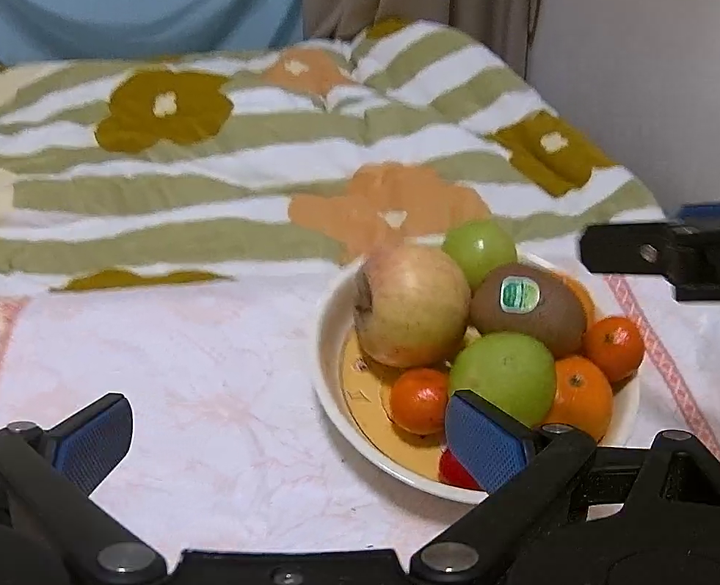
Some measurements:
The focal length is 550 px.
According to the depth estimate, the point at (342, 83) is 1118 mm from the camera.
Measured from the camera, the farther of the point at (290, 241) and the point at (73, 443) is the point at (290, 241).
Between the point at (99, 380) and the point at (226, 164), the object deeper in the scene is the point at (226, 164).
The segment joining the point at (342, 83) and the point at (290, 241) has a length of 574 mm.
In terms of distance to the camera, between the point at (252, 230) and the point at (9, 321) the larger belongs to the point at (252, 230).
